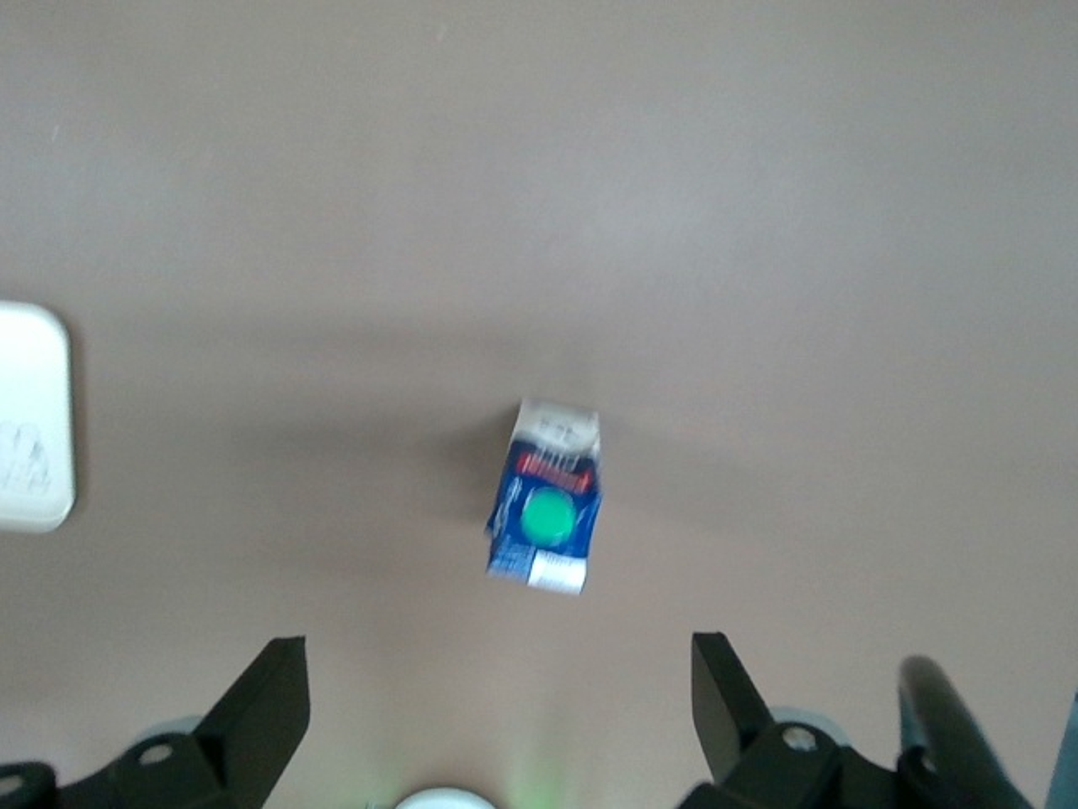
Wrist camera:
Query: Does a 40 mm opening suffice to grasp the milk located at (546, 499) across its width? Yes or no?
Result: No
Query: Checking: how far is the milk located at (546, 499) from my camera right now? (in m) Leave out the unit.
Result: 0.445
